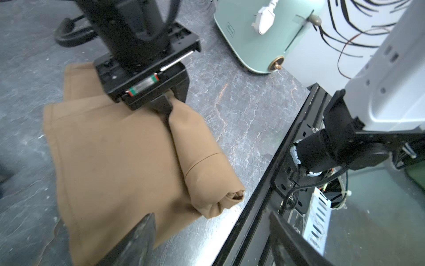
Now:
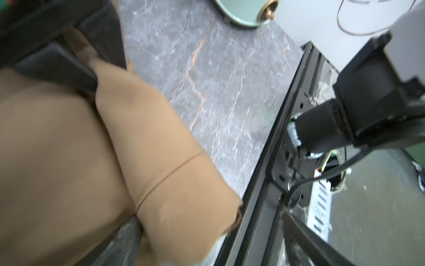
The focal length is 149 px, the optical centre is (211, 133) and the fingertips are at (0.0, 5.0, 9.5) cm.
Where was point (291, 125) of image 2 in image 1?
[293, 148]
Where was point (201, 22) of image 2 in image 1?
[226, 71]
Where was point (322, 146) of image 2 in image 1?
[317, 165]
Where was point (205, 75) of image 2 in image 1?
[227, 107]
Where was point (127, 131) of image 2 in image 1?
[183, 136]
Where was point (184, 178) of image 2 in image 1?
[210, 162]
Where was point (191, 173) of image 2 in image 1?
[214, 161]
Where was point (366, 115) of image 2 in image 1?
[339, 140]
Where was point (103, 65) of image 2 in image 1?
[176, 101]
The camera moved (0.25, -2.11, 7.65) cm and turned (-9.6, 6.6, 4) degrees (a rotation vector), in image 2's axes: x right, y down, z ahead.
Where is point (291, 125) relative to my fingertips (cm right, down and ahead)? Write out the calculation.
Same point in image 1: (293, 148)
Lens distortion: small
Without the rotation = (293, 148) rotated by (9.6, -6.6, -4) degrees = (272, 118)
Shift in x = 272 - 291 = -19 px
Pixels from centre = 272 - 211 = 61 px
Depth = (focal length · move right - pixels from centre · move ahead) / shift = (149 · 0.25 - 61 · 7.65) / (-19) = (37.25 - 466.65) / (-19) = -429.4 / (-19) = 22.6 cm
Right of the camera ≈ 12.3 cm
Down from the camera ≈ -1.1 cm
From the fingertips = (right, down, depth) - fingertips = (12.3, -1.1, 22.6) - (0.0, 5.0, 9.5) = (12.3, -6.1, 13.1) cm
Would the fingertips close on that exact spot? no
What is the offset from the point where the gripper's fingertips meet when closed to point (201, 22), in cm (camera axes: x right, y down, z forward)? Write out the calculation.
Same point in image 1: (226, 71)
Lens distortion: small
Without the rotation = (226, 71) rotated by (9.6, -6.6, -4) degrees = (204, 39)
Shift in y = 39 - 22 = 17 px
Pixels from centre = 39 - 133 = -94 px
Depth = (focal length · move down - pixels from centre · move ahead) / shift = (149 · (-2.11) - (-94) · 7.65) / 17 = (-314.39 - (-719.1)) / 17 = 404.71 / 17 = 23.8 cm
Right of the camera ≈ -1.6 cm
Down from the camera ≈ -16.6 cm
From the fingertips = (right, down, depth) - fingertips = (-1.6, -16.6, 23.8) - (0.0, 5.0, 9.5) = (-1.6, -21.6, 14.3) cm
Would the fingertips close on that exact spot? no
